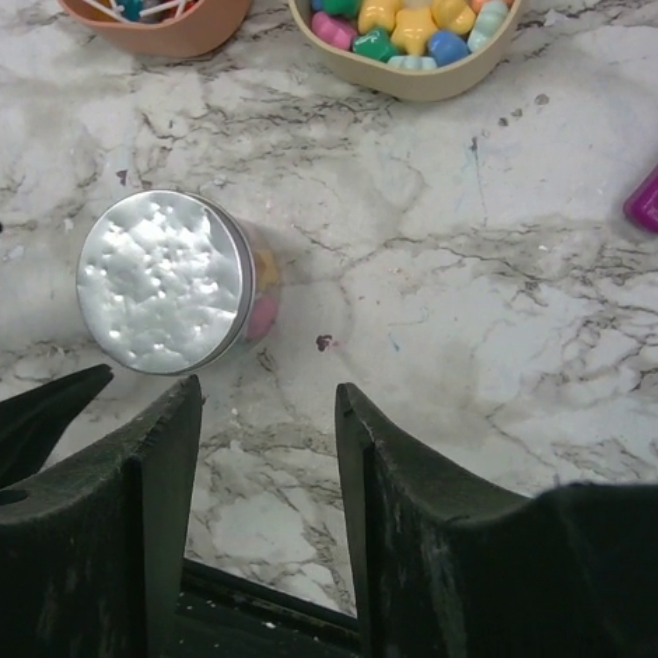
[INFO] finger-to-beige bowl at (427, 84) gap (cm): 16.7
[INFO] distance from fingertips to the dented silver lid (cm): 11.2
